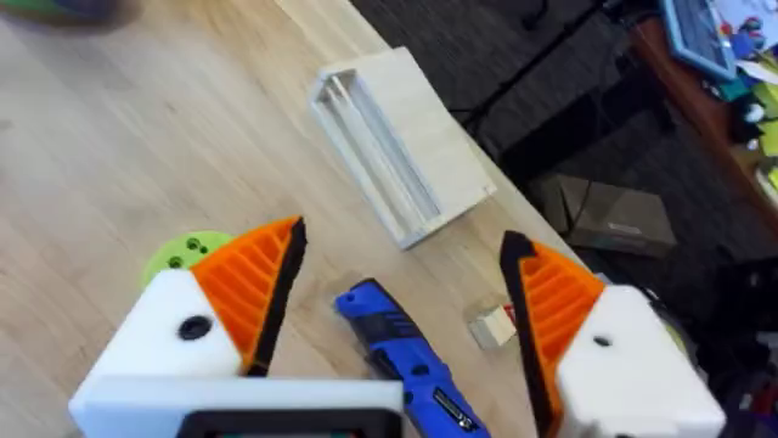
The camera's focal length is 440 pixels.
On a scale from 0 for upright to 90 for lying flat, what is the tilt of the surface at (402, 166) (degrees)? 13
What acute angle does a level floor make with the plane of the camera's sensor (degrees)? 33
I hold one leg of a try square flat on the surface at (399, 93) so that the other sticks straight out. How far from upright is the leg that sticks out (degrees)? 0
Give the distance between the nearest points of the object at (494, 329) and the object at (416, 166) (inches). 4
